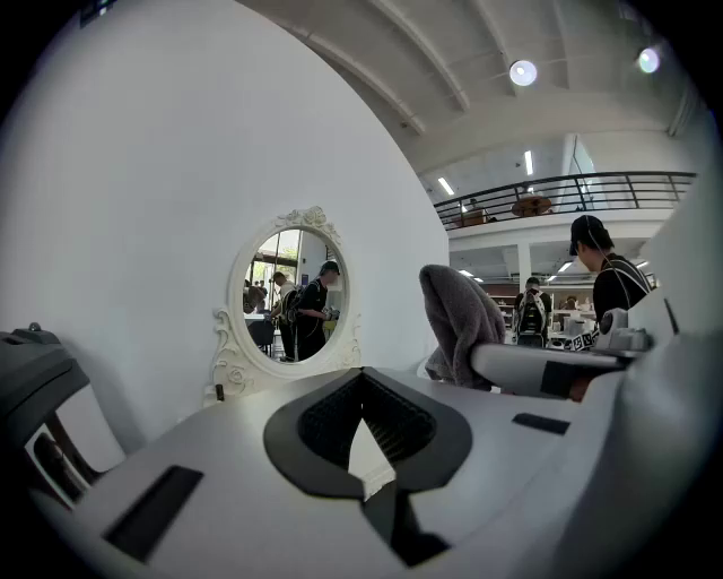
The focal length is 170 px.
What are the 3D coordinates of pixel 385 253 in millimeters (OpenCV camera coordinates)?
(150, -196, 988)

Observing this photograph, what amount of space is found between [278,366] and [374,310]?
542 millimetres

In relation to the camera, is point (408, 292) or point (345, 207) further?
point (408, 292)

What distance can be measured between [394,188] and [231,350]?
1293mm

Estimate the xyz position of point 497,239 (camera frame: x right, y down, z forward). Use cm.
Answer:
(270.6, -94.6, 276.5)

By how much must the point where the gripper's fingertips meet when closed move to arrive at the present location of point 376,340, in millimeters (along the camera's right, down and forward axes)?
(83, 249, 814)

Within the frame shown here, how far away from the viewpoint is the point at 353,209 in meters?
0.82

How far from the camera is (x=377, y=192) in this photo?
96.0 centimetres

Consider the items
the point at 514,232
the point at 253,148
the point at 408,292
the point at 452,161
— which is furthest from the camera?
the point at 452,161

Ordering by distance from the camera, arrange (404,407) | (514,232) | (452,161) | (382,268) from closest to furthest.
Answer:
(404,407) → (382,268) → (514,232) → (452,161)

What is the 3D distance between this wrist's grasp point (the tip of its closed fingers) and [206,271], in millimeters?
588

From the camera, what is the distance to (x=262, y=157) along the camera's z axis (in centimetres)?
50.6

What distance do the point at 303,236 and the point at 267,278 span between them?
9.02 inches

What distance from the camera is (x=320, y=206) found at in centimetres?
68.6

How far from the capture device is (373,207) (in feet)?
3.02

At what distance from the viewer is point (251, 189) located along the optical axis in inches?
19.51

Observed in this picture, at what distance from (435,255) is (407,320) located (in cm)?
76.9

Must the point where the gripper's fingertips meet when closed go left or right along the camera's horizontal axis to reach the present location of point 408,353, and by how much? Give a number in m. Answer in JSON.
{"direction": "right", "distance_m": 0.342}

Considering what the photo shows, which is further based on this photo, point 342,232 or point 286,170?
point 342,232

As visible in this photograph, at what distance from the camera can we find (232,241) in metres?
0.47

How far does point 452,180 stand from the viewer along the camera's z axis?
4466mm

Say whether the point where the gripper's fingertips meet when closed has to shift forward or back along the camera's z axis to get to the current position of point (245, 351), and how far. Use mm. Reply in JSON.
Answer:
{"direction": "forward", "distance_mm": 380}

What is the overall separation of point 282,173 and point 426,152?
17.192 ft

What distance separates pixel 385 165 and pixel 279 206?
0.86 meters

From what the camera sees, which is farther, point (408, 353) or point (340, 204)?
point (408, 353)

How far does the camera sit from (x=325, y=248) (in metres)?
0.76

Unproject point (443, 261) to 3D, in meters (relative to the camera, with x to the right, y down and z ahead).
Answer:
(0.880, -0.268, 1.692)
